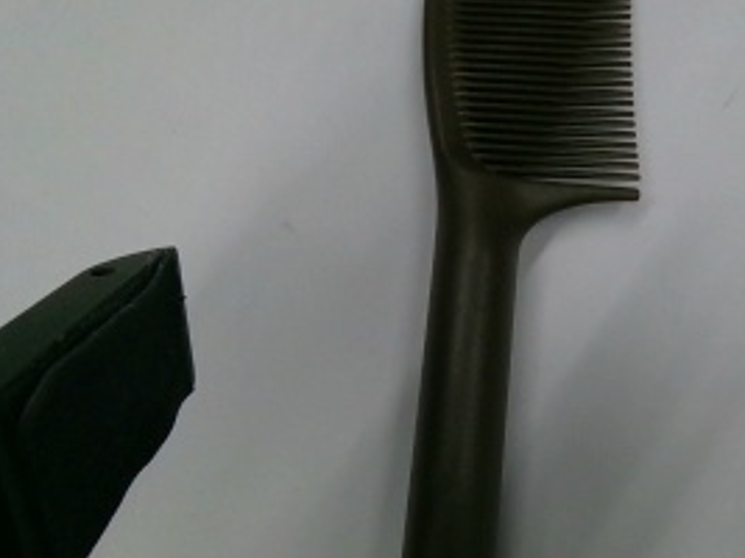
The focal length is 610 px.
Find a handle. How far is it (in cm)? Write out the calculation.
Location: (450, 548)
Endpoints: (420, 405), (504, 413)
Apparent span = √((504 - 420)² + (413 - 405)²) = 84 px
Real span ≈ 1.8 cm
Depth = focal length × real span / apparent span = 610 × 1.8 / 84 = 13.1 cm
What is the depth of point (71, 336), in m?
0.068
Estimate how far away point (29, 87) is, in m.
0.178
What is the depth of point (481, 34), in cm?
15.1
